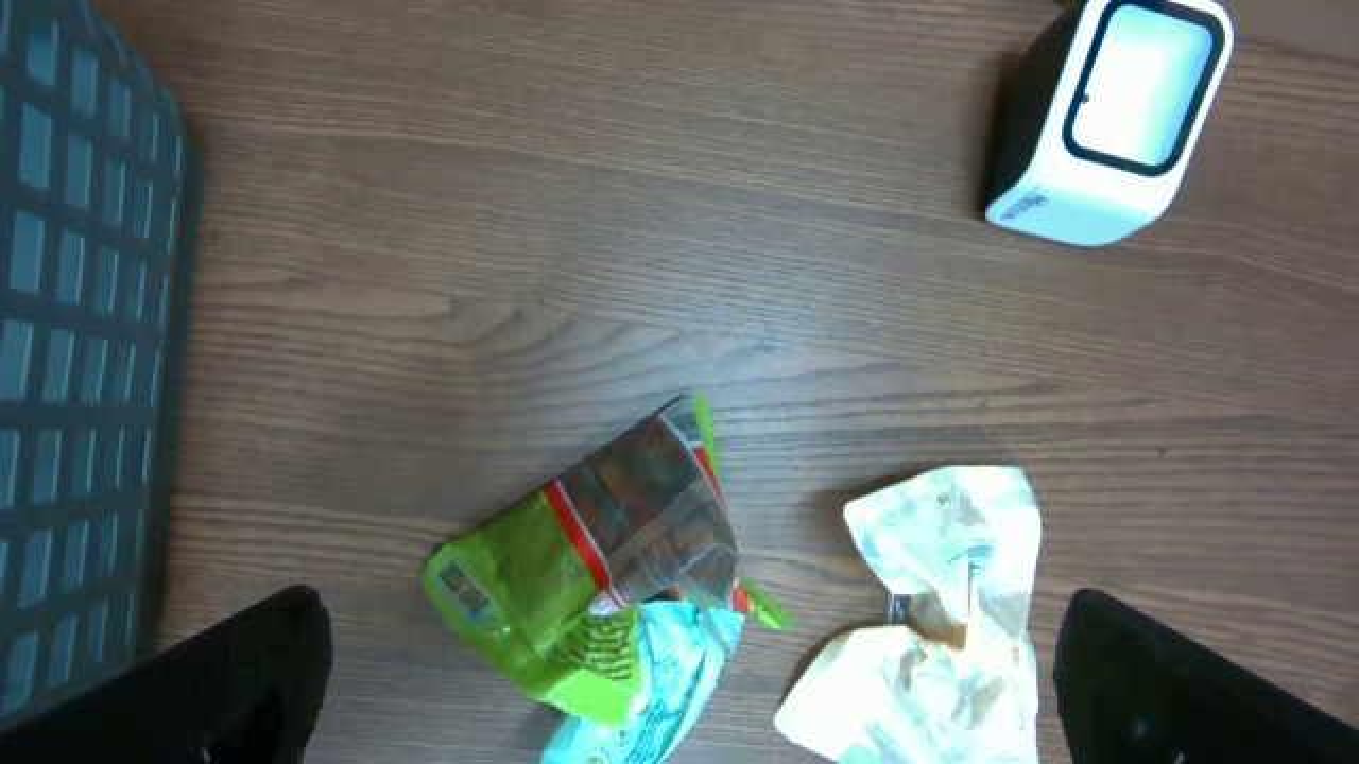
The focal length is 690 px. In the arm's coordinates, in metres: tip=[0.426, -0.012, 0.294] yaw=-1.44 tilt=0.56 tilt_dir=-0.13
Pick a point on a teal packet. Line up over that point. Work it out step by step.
Teal packet: at (686, 635)
Spot straight below the gripper: (597, 492)
Offset right in the image ≈ 0.044 m
Offset up in the image ≈ -0.069 m
Image right, in the arm's axes = (cos(yaw), sin(yaw)) = (cos(-1.44), sin(-1.44)) = (0.130, -0.991)
Image up, in the arm's axes = (-sin(yaw), cos(yaw)) = (0.991, 0.130)
Move = offset right · image right + offset up · image up = 0.044 · (0.130, -0.991) + (-0.069) · (0.991, 0.130) = (-0.063, -0.053) m
Target = tip + move = (0.426, -0.012) + (-0.063, -0.053) = (0.363, -0.065) m
Length of the move = √((-0.063)² + (-0.053)²) = 0.082 m
Already lined up (within 0.02 m)? 0.082 ≥ 0.02, so no
